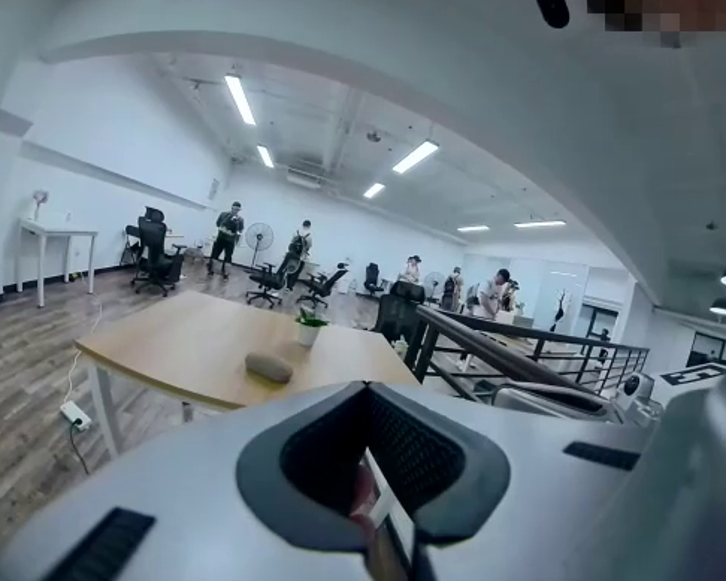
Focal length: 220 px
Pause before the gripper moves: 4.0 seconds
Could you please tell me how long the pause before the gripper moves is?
4.0 seconds

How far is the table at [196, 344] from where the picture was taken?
2.3ft

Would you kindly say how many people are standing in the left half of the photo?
Two people

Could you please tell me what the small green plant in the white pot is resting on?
The plant is on the light wooden table.

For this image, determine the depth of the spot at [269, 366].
2.2ft

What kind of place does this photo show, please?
An indoor office or workspace

